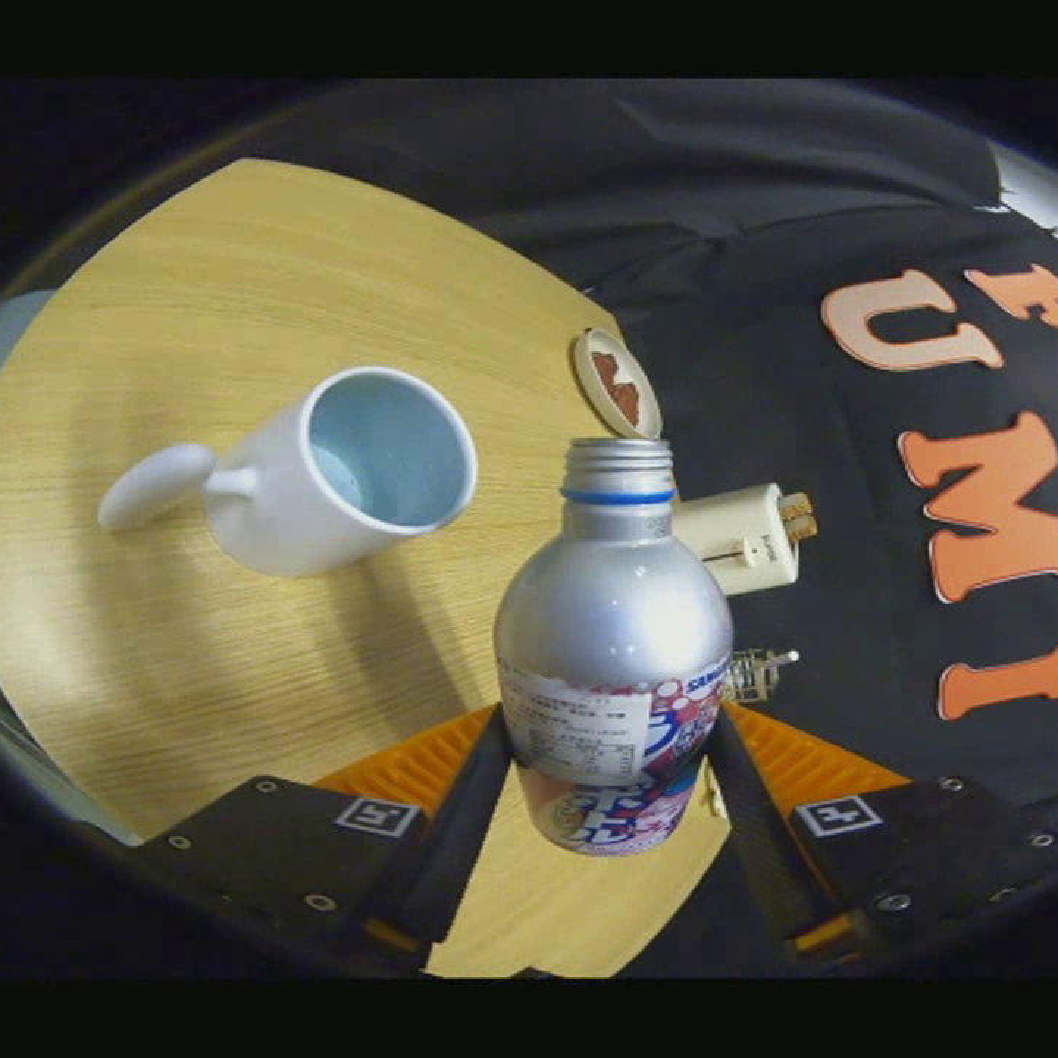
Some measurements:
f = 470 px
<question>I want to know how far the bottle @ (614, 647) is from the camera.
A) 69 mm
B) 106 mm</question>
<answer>B) 106 mm</answer>
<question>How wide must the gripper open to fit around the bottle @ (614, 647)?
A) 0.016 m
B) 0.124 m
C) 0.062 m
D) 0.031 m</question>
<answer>C) 0.062 m</answer>
